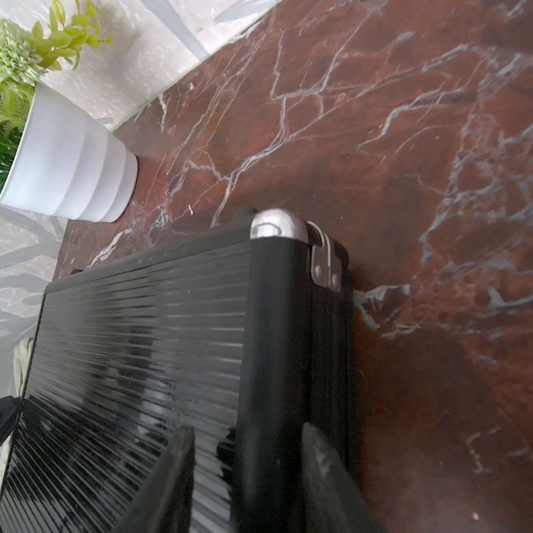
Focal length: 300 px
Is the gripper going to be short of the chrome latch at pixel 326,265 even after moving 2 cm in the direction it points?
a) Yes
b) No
a)
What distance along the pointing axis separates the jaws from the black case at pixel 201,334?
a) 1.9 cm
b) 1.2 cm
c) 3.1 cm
c)
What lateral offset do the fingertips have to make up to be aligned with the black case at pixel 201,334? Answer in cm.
Left 1.7 cm.
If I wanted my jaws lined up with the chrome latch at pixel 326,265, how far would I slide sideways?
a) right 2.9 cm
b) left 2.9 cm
a)
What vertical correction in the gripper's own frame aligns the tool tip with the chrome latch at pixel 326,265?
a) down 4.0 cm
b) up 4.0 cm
b)
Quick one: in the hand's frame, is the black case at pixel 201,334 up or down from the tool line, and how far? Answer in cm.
Up 1.4 cm.
